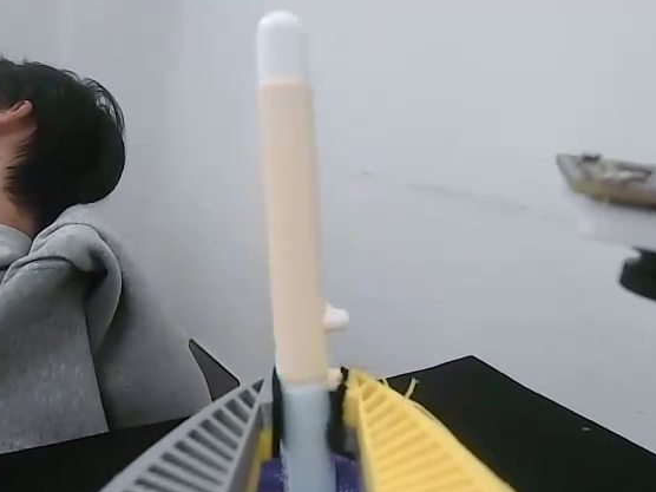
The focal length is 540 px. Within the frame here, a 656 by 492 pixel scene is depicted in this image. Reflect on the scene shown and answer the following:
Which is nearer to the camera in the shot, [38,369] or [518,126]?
[38,369]

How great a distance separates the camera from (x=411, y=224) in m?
0.89

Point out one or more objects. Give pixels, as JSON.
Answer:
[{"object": "pen", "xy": [292, 211]}]

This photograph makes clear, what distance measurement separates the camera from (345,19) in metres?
0.97

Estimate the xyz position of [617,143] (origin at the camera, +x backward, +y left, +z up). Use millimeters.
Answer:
(-656, -348, 123)

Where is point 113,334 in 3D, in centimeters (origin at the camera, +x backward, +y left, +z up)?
(-50.5, 20.3, -8.4)

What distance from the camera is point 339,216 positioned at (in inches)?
39.46

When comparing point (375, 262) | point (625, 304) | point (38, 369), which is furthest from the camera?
point (375, 262)

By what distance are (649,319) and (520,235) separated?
18.7cm

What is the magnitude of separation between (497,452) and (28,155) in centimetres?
57.8

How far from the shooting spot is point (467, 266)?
2.658 feet

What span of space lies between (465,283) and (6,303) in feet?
1.99

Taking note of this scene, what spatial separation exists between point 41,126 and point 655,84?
2.278 ft

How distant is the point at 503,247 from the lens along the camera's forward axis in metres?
0.77

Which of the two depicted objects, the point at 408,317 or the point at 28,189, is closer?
the point at 28,189

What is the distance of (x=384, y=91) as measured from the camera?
0.92m

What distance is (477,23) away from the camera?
2.612 ft

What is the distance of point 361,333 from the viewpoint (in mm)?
971
